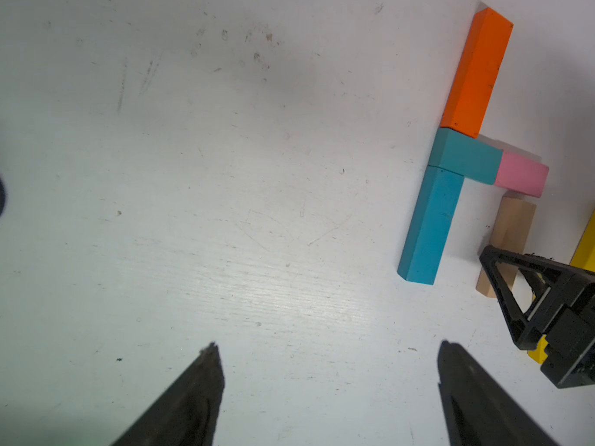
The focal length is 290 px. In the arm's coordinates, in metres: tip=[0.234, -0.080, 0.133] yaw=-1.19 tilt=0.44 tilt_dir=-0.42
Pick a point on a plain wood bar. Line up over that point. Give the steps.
Plain wood bar: pixel (512, 226)
Spot straight below the gripper: (281, 239)
Offset right in the picture: about 0.206 m
Offset up in the picture: about -0.005 m, after correcting for the viewing angle (in raw pixels, the point is above the landing spot)
Picture right, in the arm's axes = (cos(yaw), sin(yaw)) = (cos(-1.19), sin(-1.19)) = (0.372, -0.928)
Picture up, in the arm's axes = (-sin(yaw), cos(yaw)) = (0.928, 0.372)
Move = offset right * picture right + offset up * picture up = 0.206 * (0.372, -0.928) + (-0.005) * (0.928, 0.372) = (0.072, -0.193) m
Target = tip + move = (0.234, -0.080) + (0.072, -0.193) = (0.306, -0.273) m
Length of the move = sqrt(0.072^2 + (-0.193)^2) = 0.206 m
Already lined up (within 0.02 m)? 0.206 >= 0.02, so no
